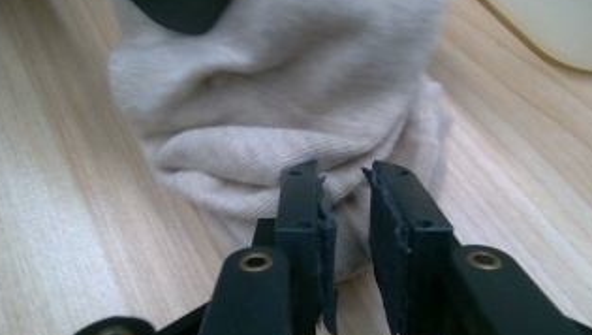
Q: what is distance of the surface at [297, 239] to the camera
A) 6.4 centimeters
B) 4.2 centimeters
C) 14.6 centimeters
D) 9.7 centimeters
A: A) 6.4 centimeters
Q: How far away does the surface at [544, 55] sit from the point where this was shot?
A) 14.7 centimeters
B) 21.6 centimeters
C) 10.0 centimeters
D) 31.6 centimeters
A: A) 14.7 centimeters
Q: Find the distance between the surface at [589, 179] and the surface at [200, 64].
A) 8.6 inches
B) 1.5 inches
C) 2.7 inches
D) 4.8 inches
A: D) 4.8 inches
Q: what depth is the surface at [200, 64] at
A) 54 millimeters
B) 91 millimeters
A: B) 91 millimeters
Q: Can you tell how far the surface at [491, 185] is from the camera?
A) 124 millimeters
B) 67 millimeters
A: A) 124 millimeters
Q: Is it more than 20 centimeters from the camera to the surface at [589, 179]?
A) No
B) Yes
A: A) No
